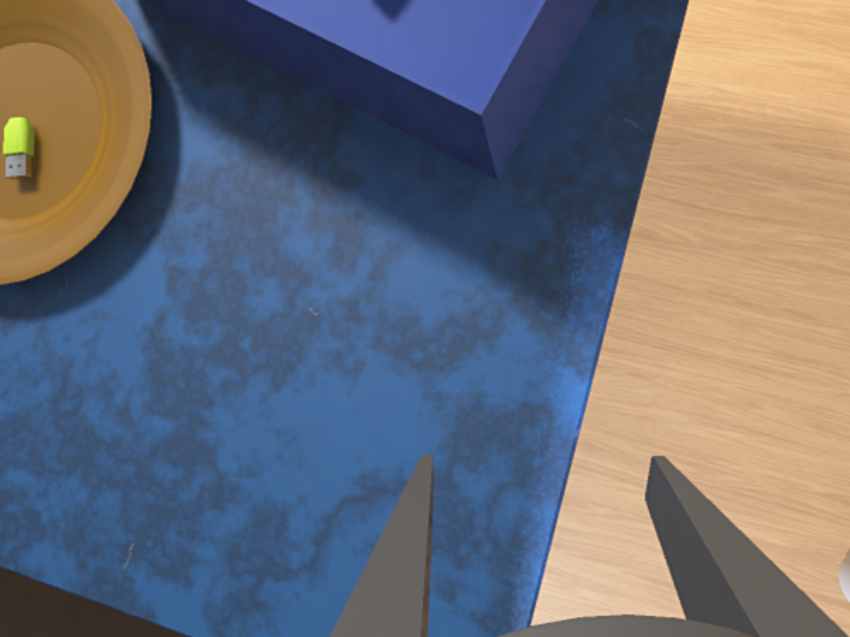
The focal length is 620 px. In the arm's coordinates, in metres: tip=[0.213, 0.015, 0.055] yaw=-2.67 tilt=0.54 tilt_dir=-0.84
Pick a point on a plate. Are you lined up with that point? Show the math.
Plate: at (72, 122)
Spot straight below the gripper: (544, 441)
Error right in the picture ≈ -0.253 m
Error up in the picture ≈ 0.168 m
Picture right, in the arm's axes = (cos(yaw), sin(yaw)) = (cos(-2.67), sin(-2.67)) = (-0.891, -0.454)
Picture up, in the arm's axes = (-sin(yaw), cos(yaw)) = (0.454, -0.891)
Move = error right × picture right + error up × picture up = -0.253 × (-0.891, -0.454) + 0.168 × (0.454, -0.891) = (0.302, -0.035) m
Target = tip + move = (0.213, 0.015) + (0.302, -0.035) = (0.515, -0.020) m
Distance to move = √(0.302² + (-0.035)²) = 0.304 m
Lined up (within 0.02 m)? 0.304 ≥ 0.02, so no
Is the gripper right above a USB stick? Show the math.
USB stick: at (19, 147)
Spot straight below the gripper: (544, 441)
Error right in the picture ≈ -0.277 m
Error up in the picture ≈ 0.151 m
Picture right, in the arm's axes = (cos(yaw), sin(yaw)) = (cos(-2.67), sin(-2.67)) = (-0.891, -0.454)
Picture up, in the arm's axes = (-sin(yaw), cos(yaw)) = (0.454, -0.891)
Move = error right × picture right + error up × picture up = -0.277 × (-0.891, -0.454) + 0.151 × (0.454, -0.891) = (0.315, -0.009) m
Target = tip + move = (0.213, 0.015) + (0.315, -0.009) = (0.528, 0.006) m
Distance to move = √(0.315² + (-0.009)²) = 0.315 m
Lined up (within 0.02 m)? 0.315 ≥ 0.02, so no
